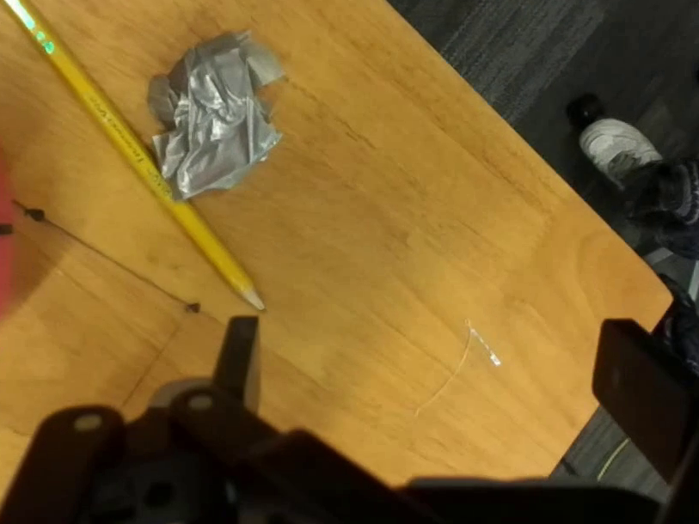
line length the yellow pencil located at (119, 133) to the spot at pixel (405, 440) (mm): 195
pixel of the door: Not in frame.
